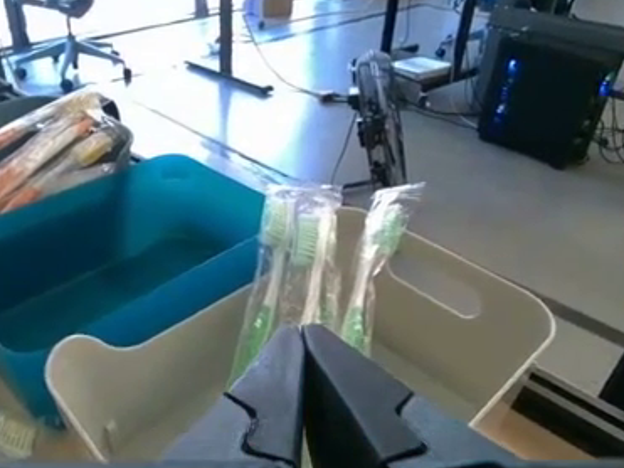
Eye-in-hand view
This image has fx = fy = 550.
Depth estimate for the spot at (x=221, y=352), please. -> 0.292 m.
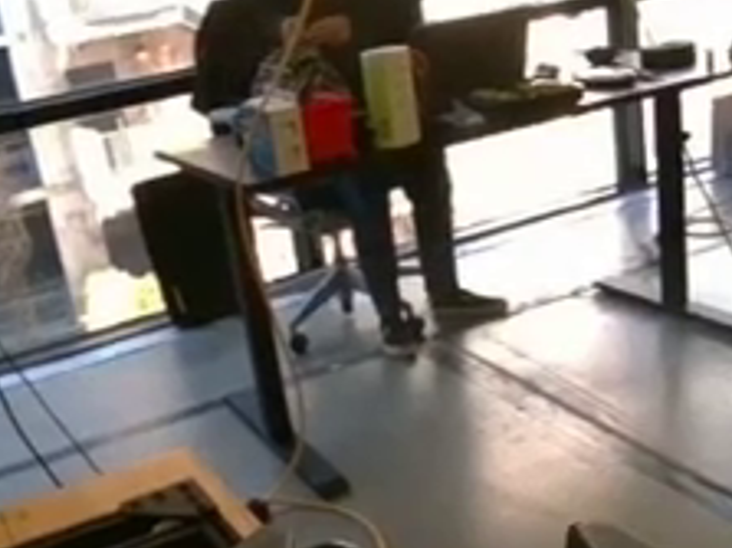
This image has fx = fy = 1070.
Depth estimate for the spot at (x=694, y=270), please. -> 3.713 m.
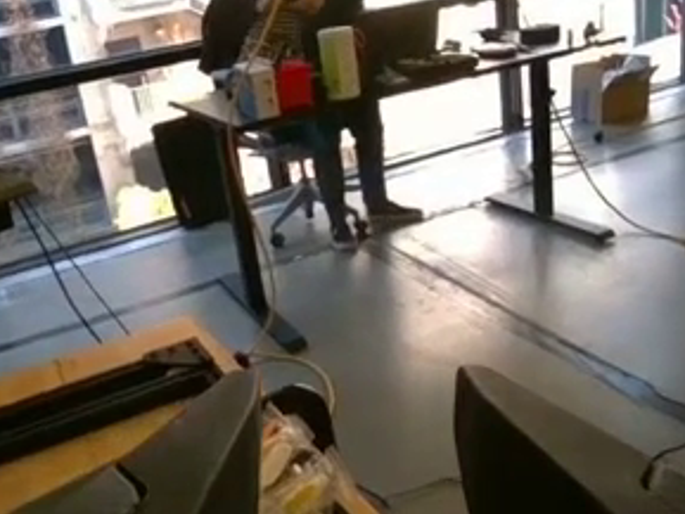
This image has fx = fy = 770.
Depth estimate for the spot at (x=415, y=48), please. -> 2.759 m.
